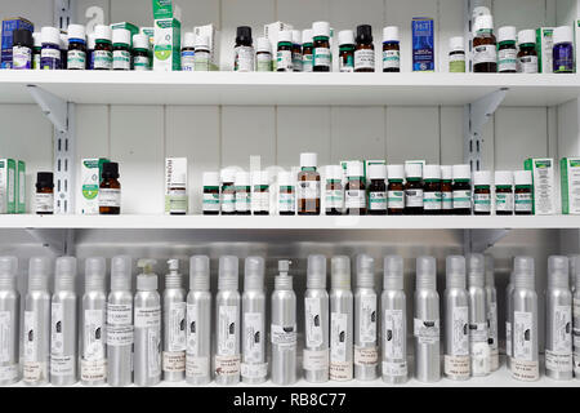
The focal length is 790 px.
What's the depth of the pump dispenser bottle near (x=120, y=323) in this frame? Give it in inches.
44.8 inches

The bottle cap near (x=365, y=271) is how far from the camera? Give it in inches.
46.2 inches

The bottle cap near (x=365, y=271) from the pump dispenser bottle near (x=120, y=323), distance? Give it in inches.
14.3 inches

